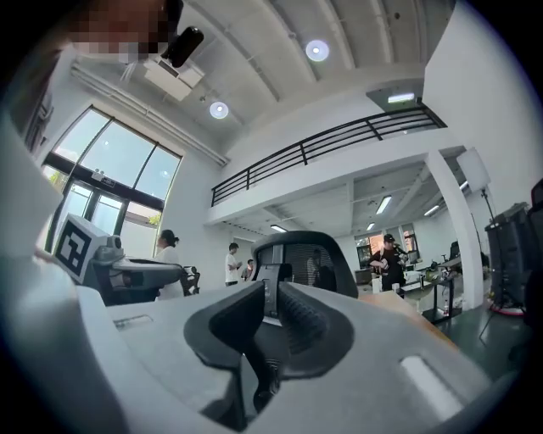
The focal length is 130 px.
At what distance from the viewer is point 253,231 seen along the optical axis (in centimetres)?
517.1

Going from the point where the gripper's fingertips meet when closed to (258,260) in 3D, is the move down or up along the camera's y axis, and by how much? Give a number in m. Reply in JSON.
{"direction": "down", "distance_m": 0.086}

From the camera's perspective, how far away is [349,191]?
2.280m

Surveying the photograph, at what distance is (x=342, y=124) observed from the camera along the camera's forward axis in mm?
2182

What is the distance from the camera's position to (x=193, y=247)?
3.061 m

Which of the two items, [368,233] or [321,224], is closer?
[321,224]

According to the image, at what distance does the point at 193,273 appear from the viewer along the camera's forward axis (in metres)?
2.460

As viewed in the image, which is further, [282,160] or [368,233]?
[368,233]

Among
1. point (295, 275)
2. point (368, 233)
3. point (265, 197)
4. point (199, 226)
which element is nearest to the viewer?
point (295, 275)

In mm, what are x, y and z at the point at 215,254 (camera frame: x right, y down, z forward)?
(-1723, 1097, 3616)

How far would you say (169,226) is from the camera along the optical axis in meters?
2.640

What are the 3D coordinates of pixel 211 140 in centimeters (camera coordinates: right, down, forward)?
(-230.5, -296.3, 411.9)

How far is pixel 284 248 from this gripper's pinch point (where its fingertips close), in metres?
0.219

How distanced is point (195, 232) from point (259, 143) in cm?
309.6

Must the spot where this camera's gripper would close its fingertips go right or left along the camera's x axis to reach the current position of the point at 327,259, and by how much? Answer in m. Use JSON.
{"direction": "right", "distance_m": 0.139}

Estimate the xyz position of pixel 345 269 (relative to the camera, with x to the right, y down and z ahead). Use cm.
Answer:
(16.7, 11.6, 26.0)

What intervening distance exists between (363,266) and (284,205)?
210.46 inches

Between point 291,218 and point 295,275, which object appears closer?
point 295,275

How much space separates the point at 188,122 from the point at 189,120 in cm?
10.0

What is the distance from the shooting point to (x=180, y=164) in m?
3.118

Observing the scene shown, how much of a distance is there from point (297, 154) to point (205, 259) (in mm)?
3587

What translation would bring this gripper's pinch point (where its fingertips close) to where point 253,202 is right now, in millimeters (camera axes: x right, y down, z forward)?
(-396, -393, 2500)

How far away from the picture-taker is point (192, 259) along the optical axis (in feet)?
9.676

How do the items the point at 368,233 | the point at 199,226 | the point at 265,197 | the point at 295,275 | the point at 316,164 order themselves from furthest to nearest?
the point at 368,233 → the point at 199,226 → the point at 265,197 → the point at 316,164 → the point at 295,275

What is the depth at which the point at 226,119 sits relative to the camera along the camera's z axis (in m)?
3.697

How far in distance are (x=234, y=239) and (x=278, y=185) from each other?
2.861m

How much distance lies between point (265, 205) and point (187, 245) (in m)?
2.315
